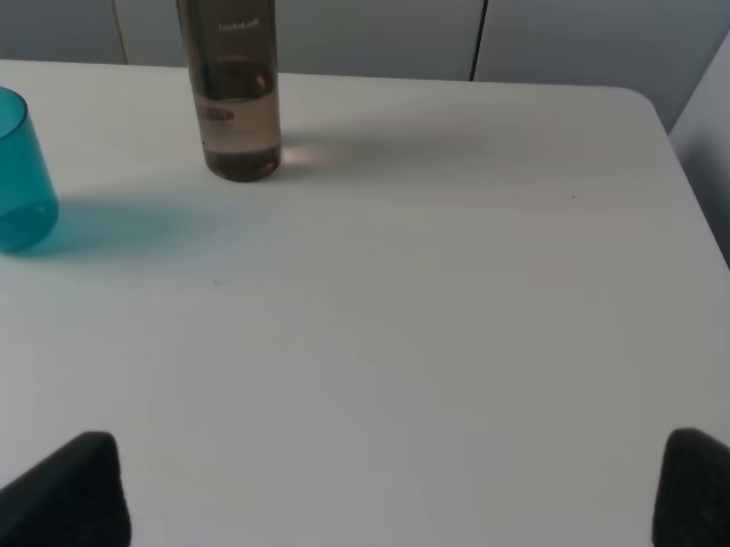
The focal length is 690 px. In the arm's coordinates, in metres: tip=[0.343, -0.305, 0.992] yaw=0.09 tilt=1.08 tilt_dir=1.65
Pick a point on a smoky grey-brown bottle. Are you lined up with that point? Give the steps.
Smoky grey-brown bottle: at (233, 104)
Spot straight below the gripper: below the picture
Gap right in the picture ≈ -0.084 m
Gap up in the picture ≈ 0.367 m
Picture right, in the arm's axes = (cos(yaw), sin(yaw)) = (cos(0.09), sin(0.09)) = (0.996, 0.090)
Picture up, in the arm's axes = (-sin(yaw), cos(yaw)) = (-0.090, 0.996)
Move = gap right · picture right + gap up · picture up = -0.084 · (0.996, 0.090) + 0.367 · (-0.090, 0.996) = (-0.117, 0.358) m
Goal = tip + move = (0.343, -0.305) + (-0.117, 0.358) = (0.226, 0.053) m
Distance to move = √((-0.117)² + 0.358²) = 0.377 m
Lined up (within 0.02 m)? 0.377 ≥ 0.02, so no
